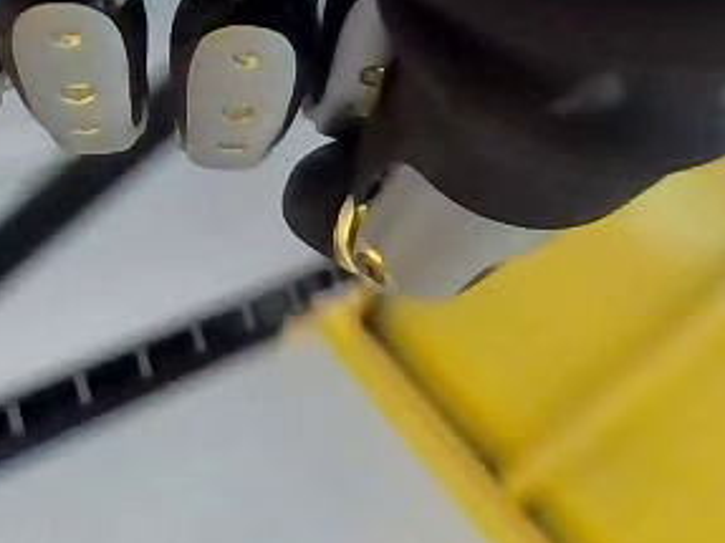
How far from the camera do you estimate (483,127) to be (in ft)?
0.240

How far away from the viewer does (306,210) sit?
0.135 meters

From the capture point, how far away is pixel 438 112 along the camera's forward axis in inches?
3.16

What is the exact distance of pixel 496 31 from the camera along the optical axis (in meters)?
0.059

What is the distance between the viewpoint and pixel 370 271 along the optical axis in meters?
0.121

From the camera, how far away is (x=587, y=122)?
0.223 ft

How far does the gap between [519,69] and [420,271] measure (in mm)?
48

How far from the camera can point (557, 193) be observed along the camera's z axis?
3.08 inches

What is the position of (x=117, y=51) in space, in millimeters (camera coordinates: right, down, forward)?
(-34, -30, 100)

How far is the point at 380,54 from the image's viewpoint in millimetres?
102

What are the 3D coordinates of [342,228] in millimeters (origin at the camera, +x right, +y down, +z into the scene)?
(-3, -7, 121)

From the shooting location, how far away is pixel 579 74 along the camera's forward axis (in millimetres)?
64

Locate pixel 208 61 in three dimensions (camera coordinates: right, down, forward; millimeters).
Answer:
(-22, -29, 103)
